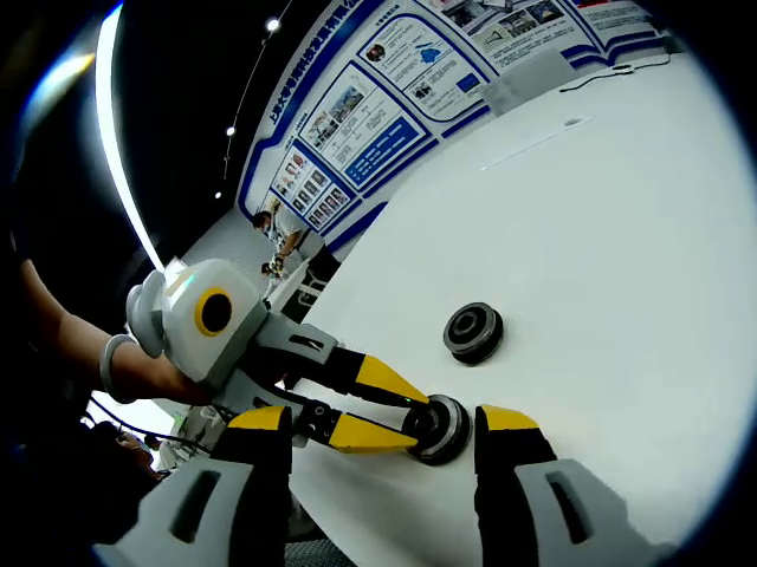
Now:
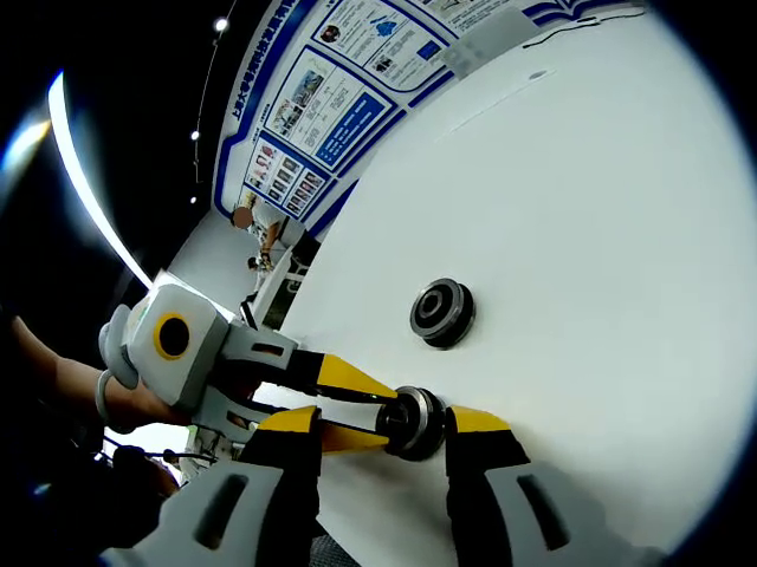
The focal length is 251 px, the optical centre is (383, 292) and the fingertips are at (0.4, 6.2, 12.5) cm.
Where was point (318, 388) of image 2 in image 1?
[354, 386]
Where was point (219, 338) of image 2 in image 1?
[256, 324]
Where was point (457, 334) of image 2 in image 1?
[485, 353]
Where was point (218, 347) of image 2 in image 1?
[253, 333]
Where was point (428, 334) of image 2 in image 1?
[459, 350]
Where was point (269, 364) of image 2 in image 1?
[306, 356]
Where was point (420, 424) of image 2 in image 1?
[449, 430]
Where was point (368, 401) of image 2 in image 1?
[399, 404]
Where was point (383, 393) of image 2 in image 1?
[417, 398]
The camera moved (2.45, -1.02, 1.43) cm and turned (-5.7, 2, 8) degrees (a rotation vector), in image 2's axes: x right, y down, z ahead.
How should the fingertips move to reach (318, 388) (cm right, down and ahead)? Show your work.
In image 1: (354, 386)
Lens distortion: too large to triangulate
Depth ≈ 13.4 cm
Right of the camera ≈ -3.7 cm
Down from the camera ≈ 5.5 cm
Offset = (right, down, depth) - fingertips = (-3.7, 5.5, 13.4) - (0.4, 6.2, 12.5) = (-4.1, -0.7, 0.9) cm
Between the fingers? maybe
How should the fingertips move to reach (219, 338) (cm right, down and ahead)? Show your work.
In image 1: (256, 324)
Lens distortion: too large to triangulate
Depth ≈ 14.1 cm
Right of the camera ≈ -11.0 cm
Down from the camera ≈ 3.1 cm
Offset = (right, down, depth) - fingertips = (-11.0, 3.1, 14.1) - (0.4, 6.2, 12.5) = (-11.4, -3.1, 1.6) cm
Between the fingers? no
